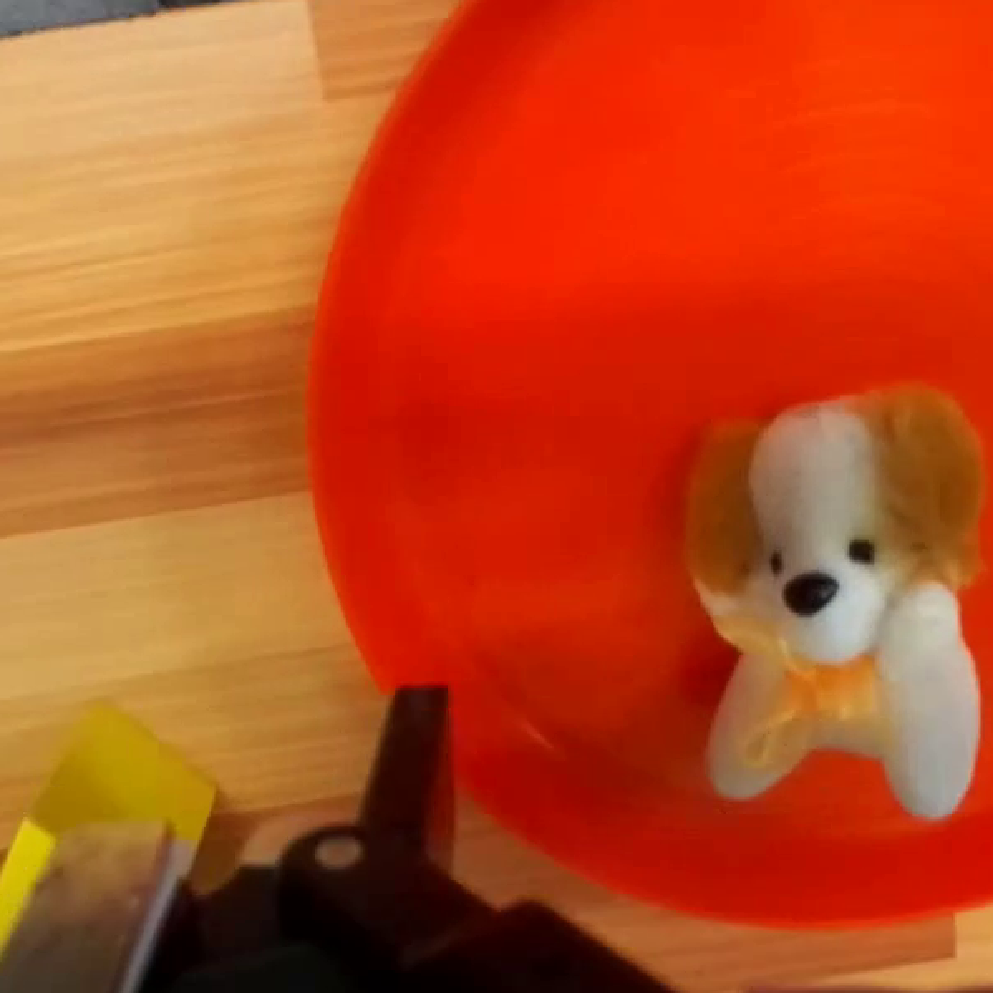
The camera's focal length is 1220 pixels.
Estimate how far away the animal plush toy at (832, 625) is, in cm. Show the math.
Physical size ~ 6.0 cm
Edge pixels: (830, 749), (837, 398)
Apparent size = sqrt((837 - 830)**2 + (749 - 398)**2) = 351 px
Distance = focal length * physical size / apparent size = 1220 * 6.0 / 351 = 20.9 cm
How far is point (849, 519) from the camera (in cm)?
19.5
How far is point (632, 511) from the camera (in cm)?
21.6
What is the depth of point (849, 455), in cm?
19.5
